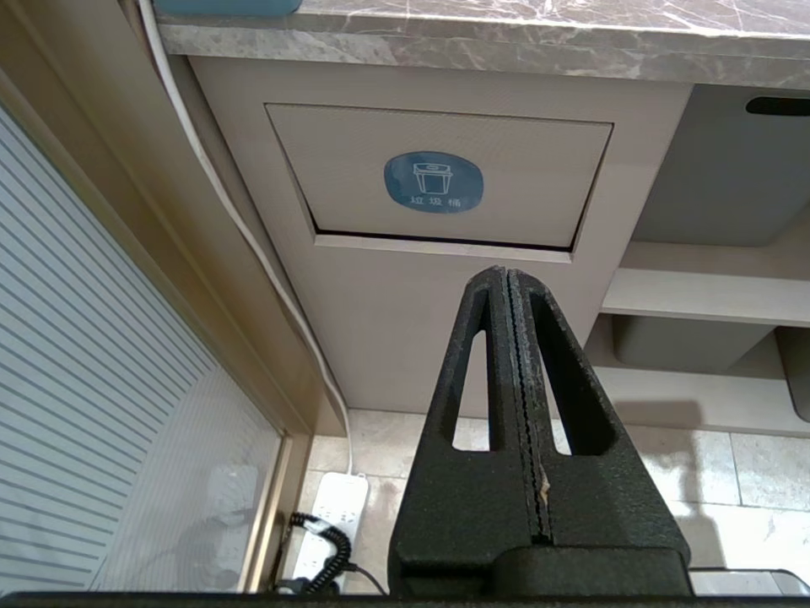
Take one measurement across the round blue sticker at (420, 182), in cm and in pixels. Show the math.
Physical span ≈ 10.0 cm
Opposite edges: (385, 182), (483, 182)
Span in the image = 483 − 385 = 98 px
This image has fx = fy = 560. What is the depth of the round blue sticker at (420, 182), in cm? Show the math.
Distance = focal length × physical span ÷ span in the image = 560 × 10.0 ÷ 98 = 57.1 cm
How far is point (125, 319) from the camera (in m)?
0.53
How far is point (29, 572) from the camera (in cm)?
45.3
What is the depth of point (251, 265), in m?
0.63
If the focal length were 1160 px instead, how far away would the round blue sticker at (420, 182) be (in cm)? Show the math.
Distance = focal length × physical span ÷ span in the image = 1160 × 10.0 ÷ 98 = 118.4 cm
